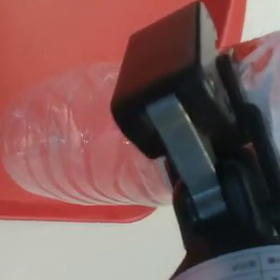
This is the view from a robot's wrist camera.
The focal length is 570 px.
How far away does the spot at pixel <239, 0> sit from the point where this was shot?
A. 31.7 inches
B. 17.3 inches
B. 17.3 inches
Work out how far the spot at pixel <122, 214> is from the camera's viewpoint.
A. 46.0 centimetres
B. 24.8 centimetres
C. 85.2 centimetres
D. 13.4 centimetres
A. 46.0 centimetres
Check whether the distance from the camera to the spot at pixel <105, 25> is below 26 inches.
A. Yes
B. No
A. Yes
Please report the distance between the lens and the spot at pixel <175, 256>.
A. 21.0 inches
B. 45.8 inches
A. 21.0 inches
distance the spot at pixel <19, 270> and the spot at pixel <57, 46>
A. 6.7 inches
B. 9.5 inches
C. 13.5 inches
A. 6.7 inches
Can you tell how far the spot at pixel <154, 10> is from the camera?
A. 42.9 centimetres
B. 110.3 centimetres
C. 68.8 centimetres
A. 42.9 centimetres
